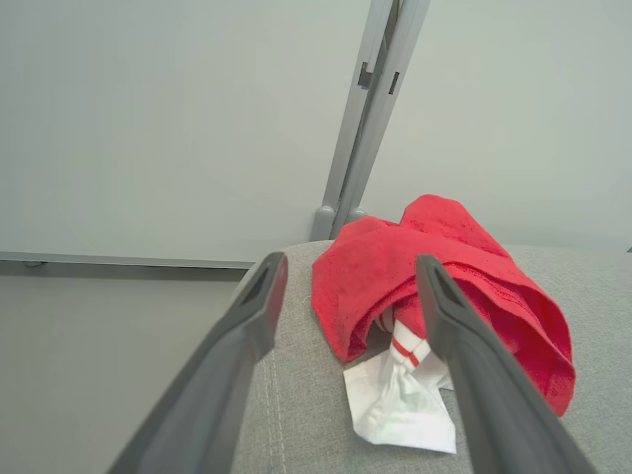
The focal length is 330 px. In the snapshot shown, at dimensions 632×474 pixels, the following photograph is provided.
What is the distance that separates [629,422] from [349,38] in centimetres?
54.7

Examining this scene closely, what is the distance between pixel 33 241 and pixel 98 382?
11.12 inches

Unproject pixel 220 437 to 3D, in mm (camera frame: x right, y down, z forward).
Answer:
(-18, 39, 63)

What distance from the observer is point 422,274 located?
97mm

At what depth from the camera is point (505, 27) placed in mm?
487

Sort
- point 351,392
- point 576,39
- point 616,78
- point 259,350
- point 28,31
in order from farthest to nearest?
point 616,78
point 576,39
point 28,31
point 351,392
point 259,350

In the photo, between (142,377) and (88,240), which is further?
(88,240)

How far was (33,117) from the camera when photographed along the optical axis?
0.473m

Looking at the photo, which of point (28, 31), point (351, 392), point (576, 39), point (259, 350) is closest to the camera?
point (259, 350)

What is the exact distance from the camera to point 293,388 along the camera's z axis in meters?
0.238

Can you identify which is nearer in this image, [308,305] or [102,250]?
[308,305]

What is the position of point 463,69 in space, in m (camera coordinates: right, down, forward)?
(0.249, -0.284, 0.521)

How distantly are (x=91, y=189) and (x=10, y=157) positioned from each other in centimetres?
11.3

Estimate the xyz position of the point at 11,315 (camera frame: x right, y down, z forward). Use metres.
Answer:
(-0.545, 0.141, 0.589)

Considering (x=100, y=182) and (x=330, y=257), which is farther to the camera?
(x=100, y=182)

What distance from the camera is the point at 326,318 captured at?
0.871 feet

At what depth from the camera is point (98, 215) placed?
0.585 metres

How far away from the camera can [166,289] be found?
0.701m

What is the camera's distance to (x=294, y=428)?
218 mm

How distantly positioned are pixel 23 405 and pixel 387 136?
71.6 cm

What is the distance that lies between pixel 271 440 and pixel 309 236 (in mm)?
490

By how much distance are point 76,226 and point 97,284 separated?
148 millimetres

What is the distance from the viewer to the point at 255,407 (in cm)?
24.0
